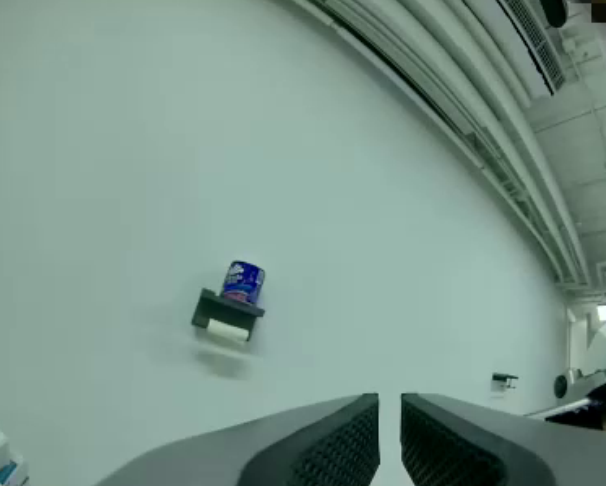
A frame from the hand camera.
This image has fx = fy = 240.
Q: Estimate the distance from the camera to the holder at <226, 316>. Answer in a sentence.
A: That's 71.3cm.
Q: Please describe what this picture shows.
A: The picture shows a pale wall bearing a small dark shelf with a blue cylindrical container on it, with pipes running along the top of the wall and two gripper fingers in the foreground.
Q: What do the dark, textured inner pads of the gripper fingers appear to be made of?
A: Rubber or a rubber-like plastic
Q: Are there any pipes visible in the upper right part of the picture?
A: Yes, several pipes run along there.
